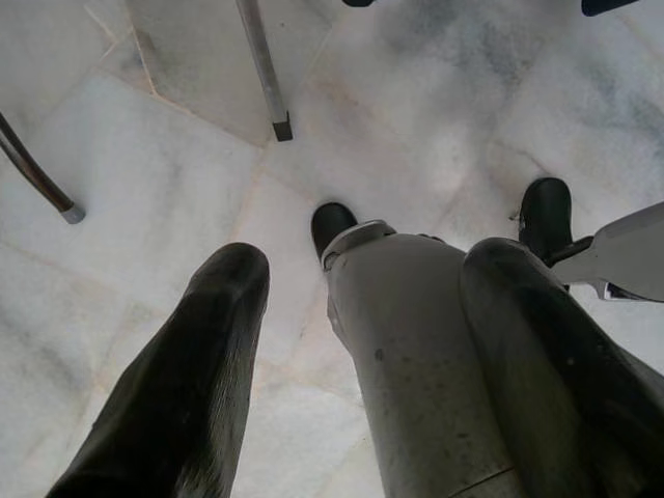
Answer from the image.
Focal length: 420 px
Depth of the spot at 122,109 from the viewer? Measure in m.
0.565 m or so.
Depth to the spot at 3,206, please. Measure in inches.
Maybe 22.8 in.
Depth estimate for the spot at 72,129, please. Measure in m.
Around 0.568 m.
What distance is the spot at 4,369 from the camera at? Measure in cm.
61.7 cm from the camera.
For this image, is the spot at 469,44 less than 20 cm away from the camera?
No
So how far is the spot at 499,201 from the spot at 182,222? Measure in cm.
They're about 45.7 cm apart.
